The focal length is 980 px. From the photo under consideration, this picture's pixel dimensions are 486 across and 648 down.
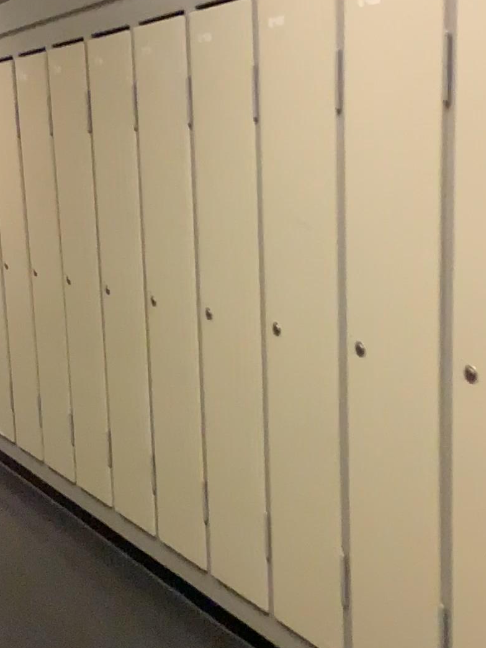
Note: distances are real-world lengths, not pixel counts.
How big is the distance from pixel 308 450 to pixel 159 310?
776mm

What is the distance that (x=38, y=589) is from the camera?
3169mm

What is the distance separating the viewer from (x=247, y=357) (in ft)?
8.33

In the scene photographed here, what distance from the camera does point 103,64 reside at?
3.10 metres

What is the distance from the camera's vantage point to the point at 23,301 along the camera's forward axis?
3.93 m

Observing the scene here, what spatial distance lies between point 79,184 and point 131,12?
0.66m

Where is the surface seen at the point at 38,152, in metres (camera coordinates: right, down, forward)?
(-0.76, -0.64, 3.62)

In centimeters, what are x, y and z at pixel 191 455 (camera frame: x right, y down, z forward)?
(-15, 38, 287)

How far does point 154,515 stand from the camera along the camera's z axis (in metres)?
3.15

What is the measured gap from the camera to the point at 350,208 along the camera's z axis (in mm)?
2131

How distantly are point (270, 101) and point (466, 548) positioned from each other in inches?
43.4

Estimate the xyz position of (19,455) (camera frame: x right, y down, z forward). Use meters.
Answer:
(-0.97, 0.57, 4.24)

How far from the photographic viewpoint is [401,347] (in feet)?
6.75

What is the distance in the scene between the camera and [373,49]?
201 centimetres

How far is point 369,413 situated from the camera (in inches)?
85.4

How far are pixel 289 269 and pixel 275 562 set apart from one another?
0.78m
